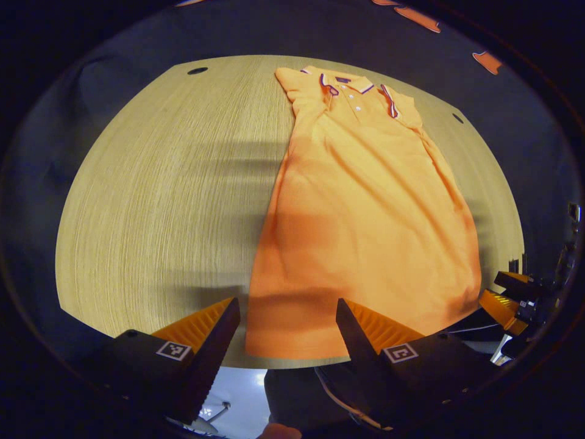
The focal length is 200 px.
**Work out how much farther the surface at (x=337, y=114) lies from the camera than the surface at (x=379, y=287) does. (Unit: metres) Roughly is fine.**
0.09 metres

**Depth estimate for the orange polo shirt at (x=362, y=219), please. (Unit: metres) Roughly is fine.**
0.21 metres

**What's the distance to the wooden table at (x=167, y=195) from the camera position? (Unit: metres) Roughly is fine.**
0.20 metres

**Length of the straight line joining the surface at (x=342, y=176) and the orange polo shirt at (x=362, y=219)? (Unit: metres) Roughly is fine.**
0.07 metres

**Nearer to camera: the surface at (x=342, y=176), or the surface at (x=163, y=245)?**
The surface at (x=163, y=245)

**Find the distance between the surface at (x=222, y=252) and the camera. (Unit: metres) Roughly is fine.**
0.19 metres

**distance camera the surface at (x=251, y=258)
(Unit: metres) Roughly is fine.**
0.19 metres

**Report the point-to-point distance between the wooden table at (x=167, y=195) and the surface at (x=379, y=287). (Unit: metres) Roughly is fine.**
0.28 metres

